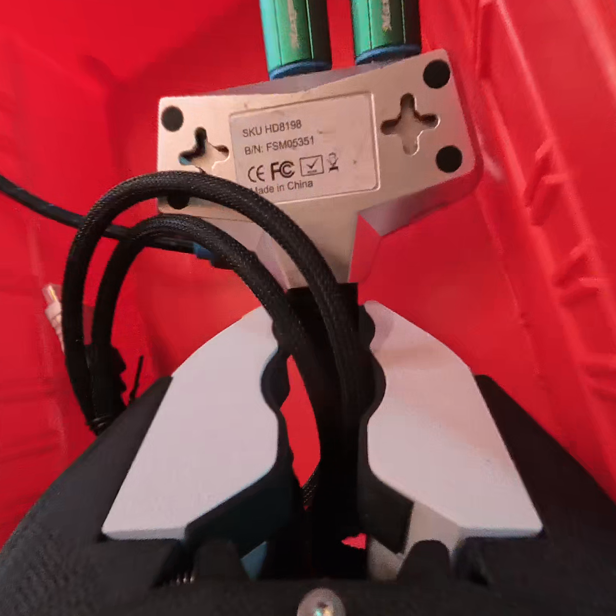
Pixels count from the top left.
Operator: What's the as-the-crow-flies distance from pixel (516, 458) to pixel (456, 374)? [centimeters]
Robot: 2.5
Operator: How far from the camera would you say pixel (79, 0) is? [centimeters]
Robot: 20.7
Operator: How far away does pixel (516, 458) sit from the point where this was shot? [centimeters]
Robot: 7.0
Operator: 19 centimeters: is pixel (456, 374) farther than that from the camera? Yes or no?
Robot: no
Operator: Let me know the depth of pixel (249, 86). [centimeters]
Robot: 10.9
Operator: So how far away from us is pixel (320, 485) in this picture? [centimeters]
Robot: 9.9
Operator: Which is at a greater distance from the camera, pixel (178, 572) or pixel (216, 184)?
Robot: pixel (216, 184)
Operator: how far apart pixel (320, 485) and pixel (216, 184)
[centimeters]
Robot: 7.9
